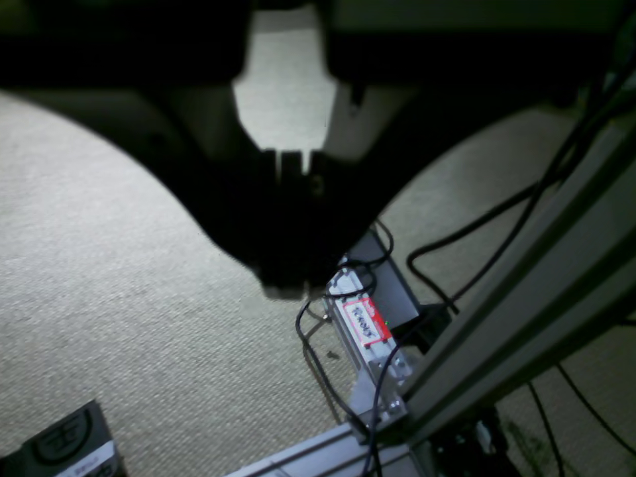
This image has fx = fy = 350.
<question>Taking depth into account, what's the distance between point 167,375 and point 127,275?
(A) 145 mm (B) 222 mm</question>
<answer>B</answer>
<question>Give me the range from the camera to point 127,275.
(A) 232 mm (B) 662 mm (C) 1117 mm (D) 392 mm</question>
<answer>B</answer>
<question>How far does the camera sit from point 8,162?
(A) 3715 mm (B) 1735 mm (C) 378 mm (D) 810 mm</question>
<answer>D</answer>
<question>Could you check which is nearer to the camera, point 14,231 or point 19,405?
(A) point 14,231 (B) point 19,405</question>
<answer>B</answer>
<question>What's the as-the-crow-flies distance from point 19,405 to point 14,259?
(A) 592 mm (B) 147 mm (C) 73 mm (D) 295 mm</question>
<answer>D</answer>
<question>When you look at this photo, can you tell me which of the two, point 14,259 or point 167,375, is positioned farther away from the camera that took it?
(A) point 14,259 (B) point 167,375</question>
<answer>A</answer>
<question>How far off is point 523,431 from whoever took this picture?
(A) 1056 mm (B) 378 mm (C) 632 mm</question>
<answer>C</answer>
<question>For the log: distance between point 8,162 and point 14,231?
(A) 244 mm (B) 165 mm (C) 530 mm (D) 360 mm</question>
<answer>A</answer>
